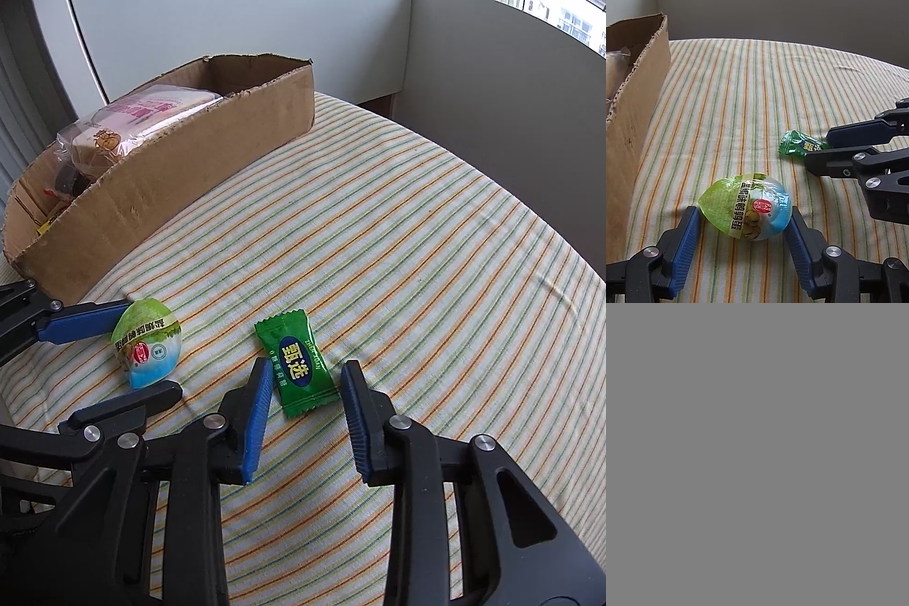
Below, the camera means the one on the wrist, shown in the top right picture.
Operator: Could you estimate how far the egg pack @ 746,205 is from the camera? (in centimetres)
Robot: 10.8 cm.
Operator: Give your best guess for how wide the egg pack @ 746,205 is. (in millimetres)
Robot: 46 mm.
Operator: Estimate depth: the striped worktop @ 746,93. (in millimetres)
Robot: 198 mm.
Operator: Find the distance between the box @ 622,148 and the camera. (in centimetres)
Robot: 10.3 cm.
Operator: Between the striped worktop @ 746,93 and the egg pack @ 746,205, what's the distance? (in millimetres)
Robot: 125 mm.
